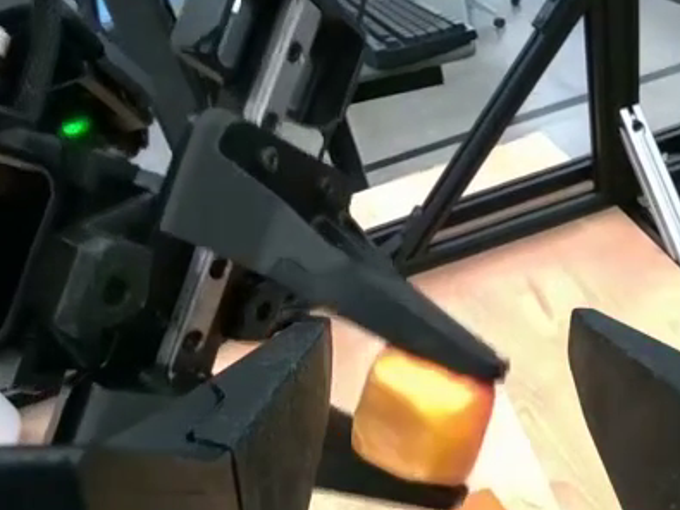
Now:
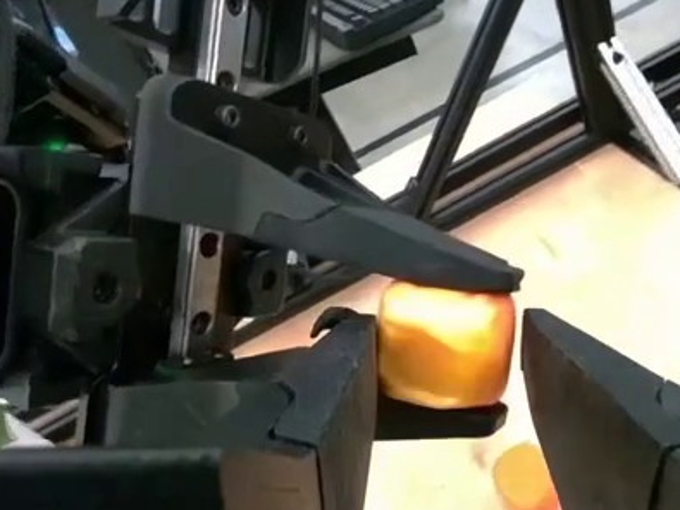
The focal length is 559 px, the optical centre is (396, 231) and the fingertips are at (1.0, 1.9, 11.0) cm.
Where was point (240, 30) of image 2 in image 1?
[293, 76]
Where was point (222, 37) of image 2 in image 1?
[277, 81]
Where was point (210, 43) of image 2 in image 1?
[264, 85]
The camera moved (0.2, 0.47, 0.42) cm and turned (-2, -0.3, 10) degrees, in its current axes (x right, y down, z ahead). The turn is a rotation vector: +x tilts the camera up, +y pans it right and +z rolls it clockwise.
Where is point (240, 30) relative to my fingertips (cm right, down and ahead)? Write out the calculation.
In image 1: (293, 76)
Lens distortion: too large to triangulate
Depth by eye ~ 14.8 cm
Right of the camera = (x - centre x) * depth / focal length = (240 - 396) * 14.8 / 559 = -4.1 cm
Down from the camera = (y - centre y) * depth / focal length = (30 - 231) * 14.8 / 559 = -5.3 cm
From the fingertips = (right, down, depth) - fingertips = (-4.1, -5.3, 14.8) - (1.0, 1.9, 11.0) = (-5.1, -7.2, 3.8) cm
Would closing now pinch that exact spot? no
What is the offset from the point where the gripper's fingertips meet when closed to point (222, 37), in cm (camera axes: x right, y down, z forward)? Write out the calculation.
In image 1: (277, 81)
Lens distortion: too large to triangulate
Depth by eye ~ 14.3 cm
Right of the camera = (x - centre x) * depth / focal length = (222 - 396) * 14.3 / 559 = -4.5 cm
Down from the camera = (y - centre y) * depth / focal length = (37 - 231) * 14.3 / 559 = -5.0 cm
From the fingertips = (right, down, depth) - fingertips = (-4.5, -5.0, 14.3) - (1.0, 1.9, 11.0) = (-5.5, -6.9, 3.3) cm
Would closing now pinch that exact spot? no
